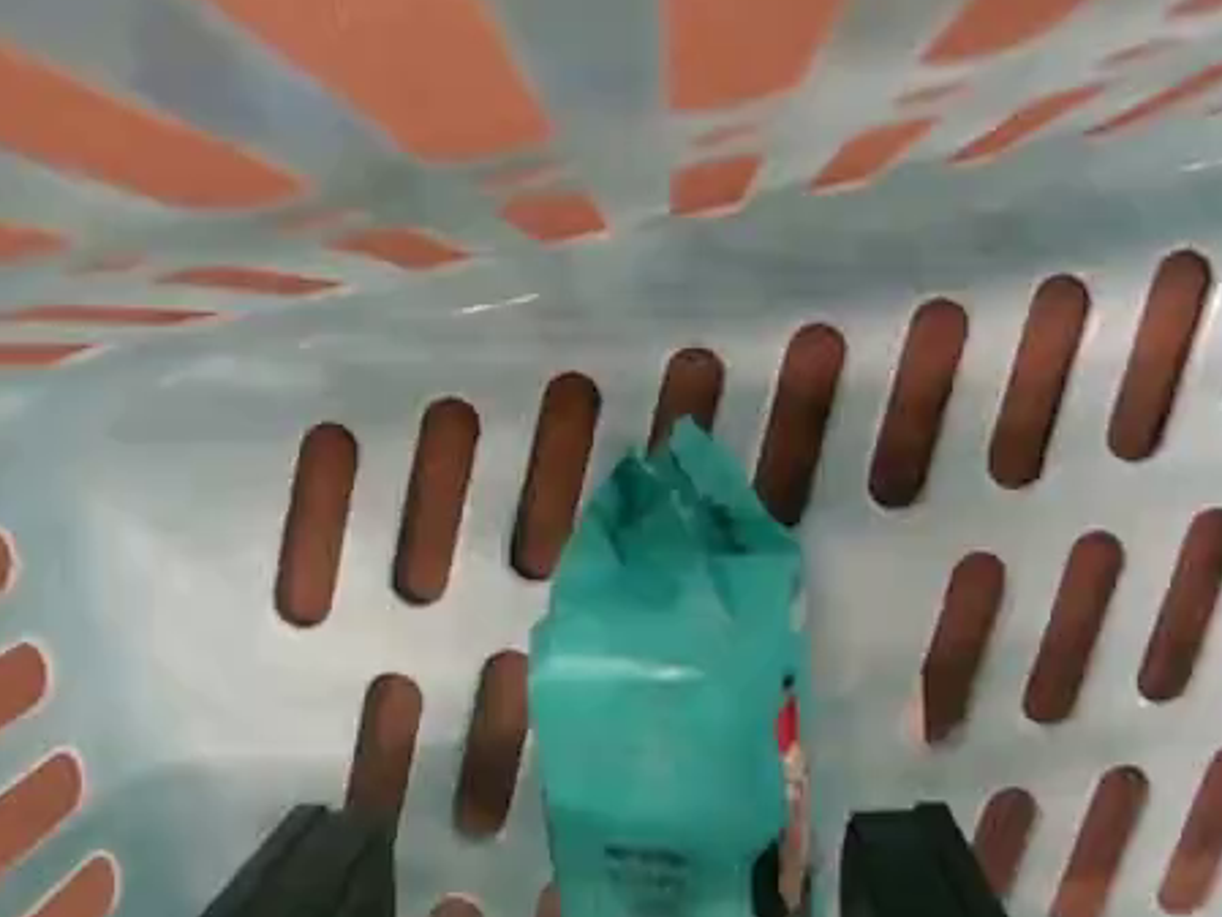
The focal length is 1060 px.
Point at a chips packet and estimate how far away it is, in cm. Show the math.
Location: (676, 809)
Edge pixels: (539, 777), (800, 758)
Size in the image = sqrt((800 - 539)^2 + (777 - 758)^2) = 262 px
Actual size ≈ 4.0 cm
Distance from the camera = focal length * actual size / size in the image = 1060 * 4.0 / 262 = 16.2 cm
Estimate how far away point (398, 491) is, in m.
0.182
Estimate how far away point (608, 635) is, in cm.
15.2
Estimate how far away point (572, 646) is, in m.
0.153
